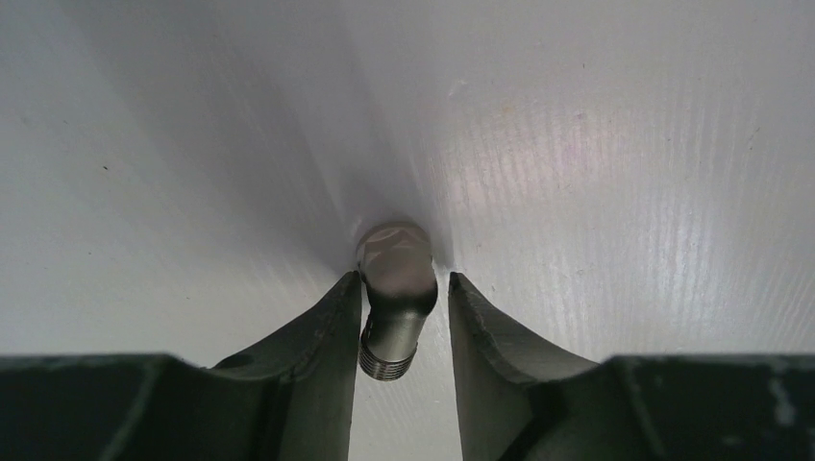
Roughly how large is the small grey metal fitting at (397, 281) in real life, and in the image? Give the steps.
Physical size ~ 5.4 cm
Edge pixels: (396, 223), (400, 376)
Size in pixels = sqrt((400 - 396)**2 + (376 - 223)**2) = 153 px
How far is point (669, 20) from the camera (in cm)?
11.2
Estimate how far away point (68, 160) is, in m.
0.116
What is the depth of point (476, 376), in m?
0.085
